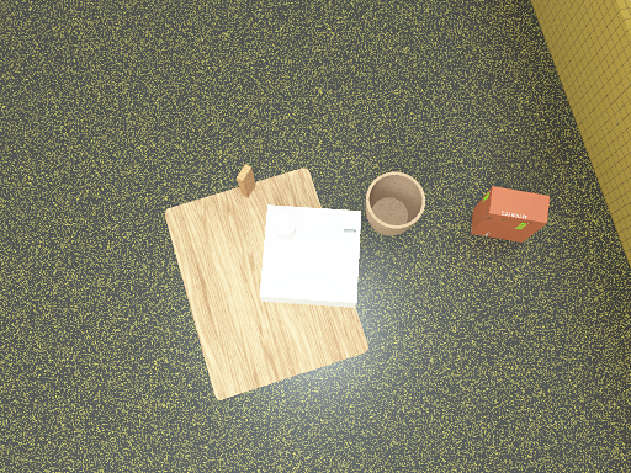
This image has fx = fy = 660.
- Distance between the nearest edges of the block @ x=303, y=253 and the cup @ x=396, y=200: 0.3 in
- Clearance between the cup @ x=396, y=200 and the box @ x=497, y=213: 3.6 in
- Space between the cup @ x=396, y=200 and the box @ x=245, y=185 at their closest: 7.3 in
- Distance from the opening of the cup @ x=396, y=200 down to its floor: 3.3 in
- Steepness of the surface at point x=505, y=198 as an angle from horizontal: 0 degrees
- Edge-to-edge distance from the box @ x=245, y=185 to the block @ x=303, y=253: 1.8 in
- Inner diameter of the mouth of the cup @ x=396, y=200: 3.2 in
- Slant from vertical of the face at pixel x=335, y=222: 90 degrees
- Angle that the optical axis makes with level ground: 76 degrees
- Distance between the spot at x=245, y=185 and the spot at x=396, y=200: 10.0 in
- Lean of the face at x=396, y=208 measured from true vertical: 89 degrees
